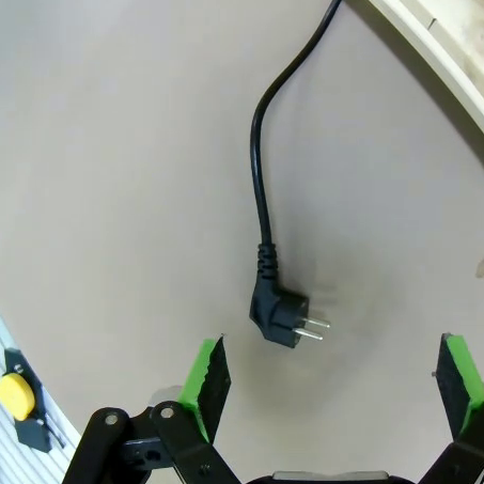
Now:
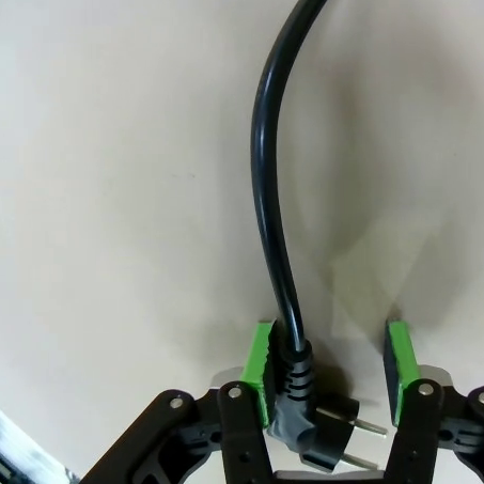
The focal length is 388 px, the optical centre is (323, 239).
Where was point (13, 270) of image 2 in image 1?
[97, 234]
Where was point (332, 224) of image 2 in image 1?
[294, 191]
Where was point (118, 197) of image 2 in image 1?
[182, 182]
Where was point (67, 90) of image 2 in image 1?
[160, 127]
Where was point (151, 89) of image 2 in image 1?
[206, 128]
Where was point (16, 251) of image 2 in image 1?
[104, 220]
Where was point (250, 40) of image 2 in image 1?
[254, 107]
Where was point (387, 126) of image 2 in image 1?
[317, 141]
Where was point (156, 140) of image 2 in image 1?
[207, 152]
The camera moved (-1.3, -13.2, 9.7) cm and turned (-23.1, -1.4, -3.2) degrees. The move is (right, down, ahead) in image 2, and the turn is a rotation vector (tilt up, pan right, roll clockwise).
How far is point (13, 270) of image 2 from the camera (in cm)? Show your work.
Same point in image 1: (97, 234)
Lens distortion: too large to triangulate
Depth ≈ 14.5 cm
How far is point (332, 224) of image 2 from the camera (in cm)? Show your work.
Same point in image 1: (294, 191)
Lens distortion: small
With the camera's turn undone = (294, 191) rotated by (23.1, 1.4, 3.2) degrees = (308, 12)
Disparity in y = 12 - 224 = -212 px
Pixels from centre = 12 - 239 = -227 px
Depth = (focal length · move down - pixels from centre · move ahead) / disparity = (388 · (-13.2) - (-227) · 9.7) / (-212) = (-5121.6 - (-2201.9)) / (-212) = -2919.7 / (-212) = 13.8 cm
